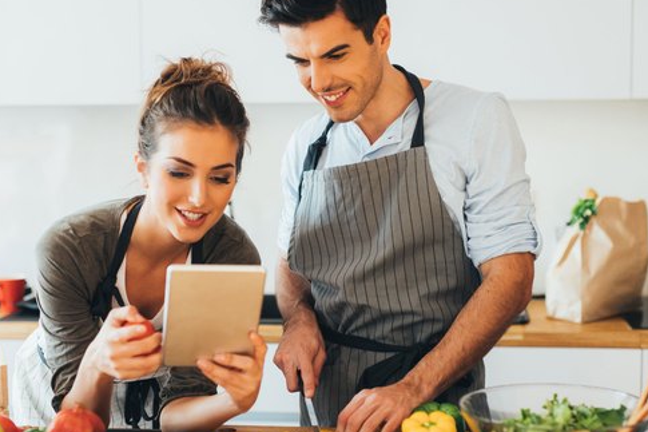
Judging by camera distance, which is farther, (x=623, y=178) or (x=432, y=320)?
(x=623, y=178)

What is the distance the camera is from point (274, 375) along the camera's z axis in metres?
3.09

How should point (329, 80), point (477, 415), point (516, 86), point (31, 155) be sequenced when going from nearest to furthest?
1. point (477, 415)
2. point (329, 80)
3. point (516, 86)
4. point (31, 155)

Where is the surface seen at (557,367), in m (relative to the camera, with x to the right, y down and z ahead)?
(0.66, 0.43, 2.97)

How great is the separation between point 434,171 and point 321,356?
1.44 feet

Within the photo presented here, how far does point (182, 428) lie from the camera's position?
1866 mm

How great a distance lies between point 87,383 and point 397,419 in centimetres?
55

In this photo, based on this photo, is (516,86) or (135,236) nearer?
(135,236)

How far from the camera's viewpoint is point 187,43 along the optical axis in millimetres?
3216

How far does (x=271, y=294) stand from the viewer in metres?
3.60

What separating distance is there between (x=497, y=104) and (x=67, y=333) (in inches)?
37.9

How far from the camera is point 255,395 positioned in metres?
1.81

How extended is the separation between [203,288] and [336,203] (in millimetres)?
653

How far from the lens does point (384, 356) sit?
7.18ft

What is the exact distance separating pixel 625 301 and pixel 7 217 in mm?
2128

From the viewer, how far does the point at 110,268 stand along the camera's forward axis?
2052mm

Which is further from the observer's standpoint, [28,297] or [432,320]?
[28,297]

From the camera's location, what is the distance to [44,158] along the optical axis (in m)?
3.72

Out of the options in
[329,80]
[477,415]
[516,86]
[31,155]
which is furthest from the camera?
[31,155]

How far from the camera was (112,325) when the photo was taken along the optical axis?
1722mm

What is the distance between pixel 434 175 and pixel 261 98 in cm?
116

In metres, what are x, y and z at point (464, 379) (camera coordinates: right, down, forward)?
(0.29, 0.34, 2.16)

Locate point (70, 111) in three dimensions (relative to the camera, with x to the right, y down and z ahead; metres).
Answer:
(-0.89, -0.36, 3.69)
